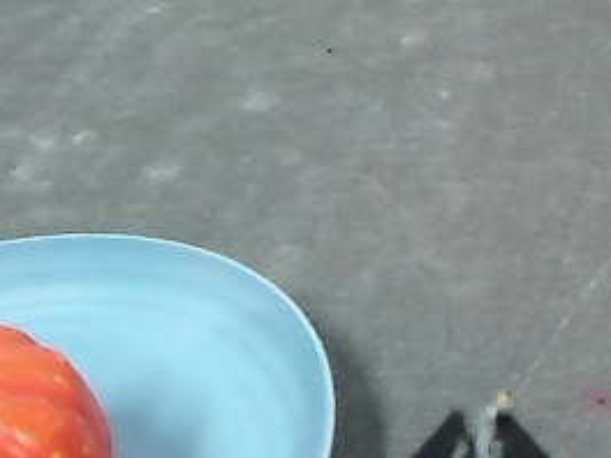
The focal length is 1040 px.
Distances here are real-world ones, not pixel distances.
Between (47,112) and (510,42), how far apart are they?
8.44 inches

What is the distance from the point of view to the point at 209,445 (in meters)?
0.302

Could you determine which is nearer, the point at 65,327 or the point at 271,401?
the point at 271,401

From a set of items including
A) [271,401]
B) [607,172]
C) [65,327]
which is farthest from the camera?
[607,172]

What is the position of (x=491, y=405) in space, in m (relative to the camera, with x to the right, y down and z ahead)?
(0.053, 0.052, 0.298)

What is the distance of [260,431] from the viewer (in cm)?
29.9

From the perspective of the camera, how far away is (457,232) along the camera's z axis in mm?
370

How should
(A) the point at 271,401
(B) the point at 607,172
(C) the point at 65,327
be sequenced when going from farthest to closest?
(B) the point at 607,172
(C) the point at 65,327
(A) the point at 271,401

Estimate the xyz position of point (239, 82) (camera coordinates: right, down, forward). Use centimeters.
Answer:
(-3.0, -6.8, 49.6)

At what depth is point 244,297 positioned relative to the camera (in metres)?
0.327

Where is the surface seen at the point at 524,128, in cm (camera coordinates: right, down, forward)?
(8.9, -4.2, 42.2)

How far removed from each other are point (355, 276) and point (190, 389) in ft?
0.234

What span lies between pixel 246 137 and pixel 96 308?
4.95 inches

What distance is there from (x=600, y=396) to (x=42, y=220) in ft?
0.753

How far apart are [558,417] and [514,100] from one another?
0.624 feet

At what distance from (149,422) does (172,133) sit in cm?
17.9

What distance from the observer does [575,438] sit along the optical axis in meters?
0.282

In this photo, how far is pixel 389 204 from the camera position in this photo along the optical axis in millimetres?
392

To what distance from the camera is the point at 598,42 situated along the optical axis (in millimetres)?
476

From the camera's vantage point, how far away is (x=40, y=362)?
0.858ft

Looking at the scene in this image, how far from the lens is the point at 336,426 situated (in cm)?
30.3

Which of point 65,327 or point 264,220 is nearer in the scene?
point 65,327
